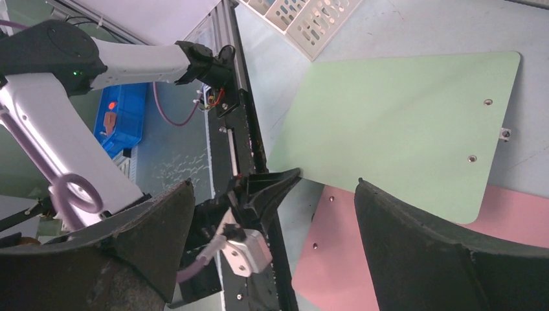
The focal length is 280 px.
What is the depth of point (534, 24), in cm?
32.0
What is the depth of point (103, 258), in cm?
7.1
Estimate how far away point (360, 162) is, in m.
0.398
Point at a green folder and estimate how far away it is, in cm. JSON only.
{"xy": [393, 121], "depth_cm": 38.8}
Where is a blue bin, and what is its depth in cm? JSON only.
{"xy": [126, 94], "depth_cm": 90.8}
